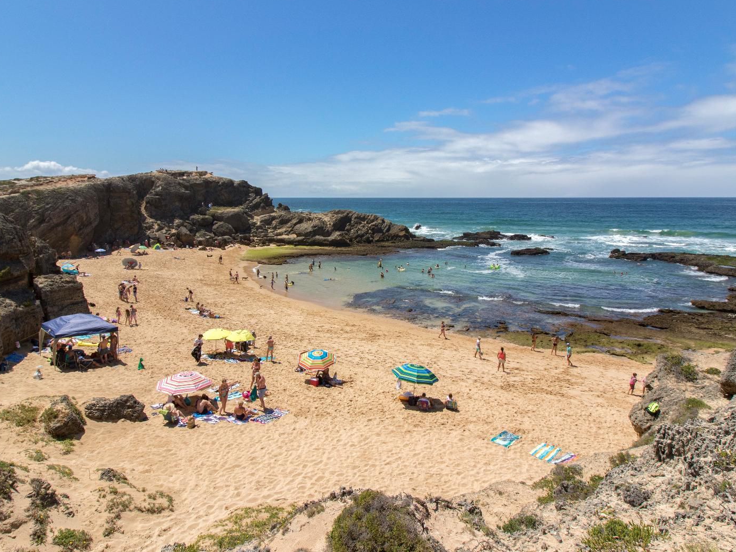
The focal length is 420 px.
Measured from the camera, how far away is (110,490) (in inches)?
302

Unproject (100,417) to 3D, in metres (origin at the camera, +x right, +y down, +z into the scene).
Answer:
(-6.60, 3.48, 10.78)

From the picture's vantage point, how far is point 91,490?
24.9 ft

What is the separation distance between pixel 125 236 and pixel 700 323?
50.3 m

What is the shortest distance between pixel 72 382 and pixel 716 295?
38.3 metres

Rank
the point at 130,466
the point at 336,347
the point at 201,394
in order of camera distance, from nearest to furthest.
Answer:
the point at 130,466 → the point at 201,394 → the point at 336,347

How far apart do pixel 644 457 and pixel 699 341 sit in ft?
61.0

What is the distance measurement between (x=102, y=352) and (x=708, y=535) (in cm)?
1646

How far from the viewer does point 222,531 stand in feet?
22.9

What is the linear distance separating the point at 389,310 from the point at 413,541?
2302cm

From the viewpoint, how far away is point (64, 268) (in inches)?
981

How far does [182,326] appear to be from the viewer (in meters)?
20.5

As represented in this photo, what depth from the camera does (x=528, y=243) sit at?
59789 millimetres

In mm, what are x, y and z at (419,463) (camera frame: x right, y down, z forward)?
(1238, 4459, 10106)

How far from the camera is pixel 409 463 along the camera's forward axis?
33.2ft

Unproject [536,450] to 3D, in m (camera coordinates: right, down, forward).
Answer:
(4.33, 4.46, 10.75)

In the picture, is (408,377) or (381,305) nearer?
(408,377)

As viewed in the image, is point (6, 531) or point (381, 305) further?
point (381, 305)

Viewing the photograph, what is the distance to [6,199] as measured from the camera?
31356 millimetres

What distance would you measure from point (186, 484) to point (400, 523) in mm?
5469

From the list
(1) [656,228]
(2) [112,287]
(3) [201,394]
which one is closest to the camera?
(3) [201,394]

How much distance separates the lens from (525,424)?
12442mm

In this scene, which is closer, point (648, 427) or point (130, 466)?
point (130, 466)
